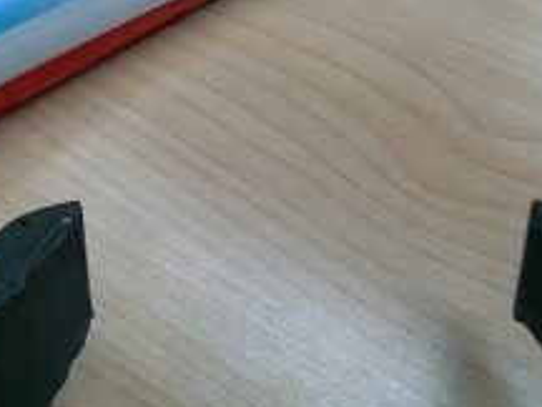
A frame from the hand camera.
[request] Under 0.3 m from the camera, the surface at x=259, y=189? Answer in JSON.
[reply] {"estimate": true}
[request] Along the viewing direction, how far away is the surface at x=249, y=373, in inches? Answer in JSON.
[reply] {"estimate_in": 4.5}
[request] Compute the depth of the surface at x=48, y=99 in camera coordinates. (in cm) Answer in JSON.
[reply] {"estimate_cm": 15.3}
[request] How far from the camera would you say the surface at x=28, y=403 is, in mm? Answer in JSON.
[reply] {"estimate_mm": 71}
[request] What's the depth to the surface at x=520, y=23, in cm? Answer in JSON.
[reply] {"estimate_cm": 16.8}
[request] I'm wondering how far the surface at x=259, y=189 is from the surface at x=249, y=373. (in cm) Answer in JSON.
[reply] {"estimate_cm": 4.5}
